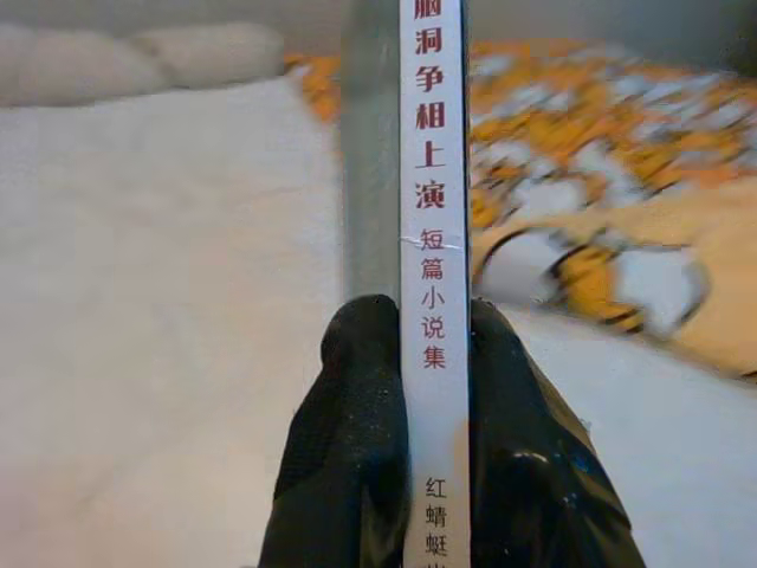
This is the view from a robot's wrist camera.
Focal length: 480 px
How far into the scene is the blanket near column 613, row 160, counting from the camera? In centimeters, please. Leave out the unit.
66.8
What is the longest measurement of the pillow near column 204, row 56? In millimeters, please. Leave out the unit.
254
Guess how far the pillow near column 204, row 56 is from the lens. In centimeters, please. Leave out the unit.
96.0
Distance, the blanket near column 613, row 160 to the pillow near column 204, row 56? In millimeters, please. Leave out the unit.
795
